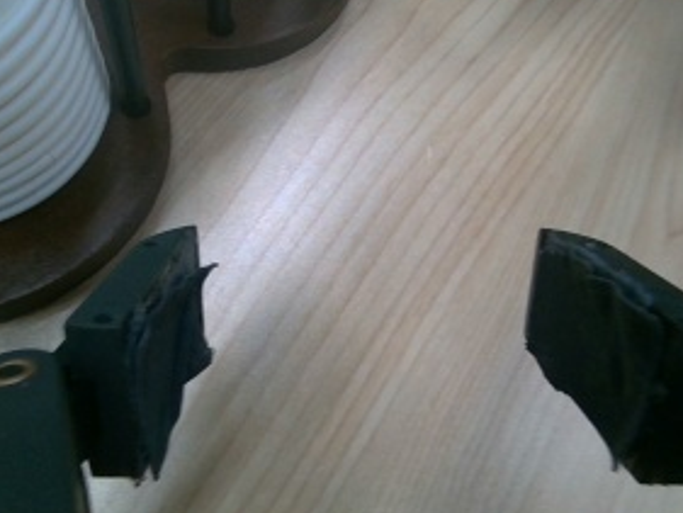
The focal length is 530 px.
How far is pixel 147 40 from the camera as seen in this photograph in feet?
0.499

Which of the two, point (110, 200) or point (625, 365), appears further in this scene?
point (110, 200)

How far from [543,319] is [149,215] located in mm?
103

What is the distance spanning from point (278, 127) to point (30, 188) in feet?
0.237

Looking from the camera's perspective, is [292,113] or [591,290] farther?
[292,113]

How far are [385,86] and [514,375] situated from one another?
0.326 ft

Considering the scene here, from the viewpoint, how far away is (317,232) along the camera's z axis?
15.2 centimetres

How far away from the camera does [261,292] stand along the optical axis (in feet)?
0.465

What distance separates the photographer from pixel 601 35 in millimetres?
205

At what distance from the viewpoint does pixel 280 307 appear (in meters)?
0.142

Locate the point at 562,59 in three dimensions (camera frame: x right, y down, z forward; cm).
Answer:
(8.0, -7.2, 19.6)

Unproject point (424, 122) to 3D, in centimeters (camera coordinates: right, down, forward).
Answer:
(2.7, -4.4, 17.3)

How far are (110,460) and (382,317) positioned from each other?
89 mm

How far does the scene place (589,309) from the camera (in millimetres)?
85

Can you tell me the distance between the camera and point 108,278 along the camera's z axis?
0.074 m

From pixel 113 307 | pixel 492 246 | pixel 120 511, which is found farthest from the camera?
pixel 492 246

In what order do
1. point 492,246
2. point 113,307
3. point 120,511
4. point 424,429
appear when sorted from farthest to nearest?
point 492,246 → point 424,429 → point 120,511 → point 113,307

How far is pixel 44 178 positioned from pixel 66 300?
0.031m

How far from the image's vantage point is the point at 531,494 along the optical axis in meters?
0.136

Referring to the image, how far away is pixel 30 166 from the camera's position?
116mm

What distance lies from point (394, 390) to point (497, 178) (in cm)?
7.6

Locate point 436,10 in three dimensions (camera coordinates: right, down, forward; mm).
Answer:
(34, -89, 193)

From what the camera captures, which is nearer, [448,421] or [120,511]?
[120,511]
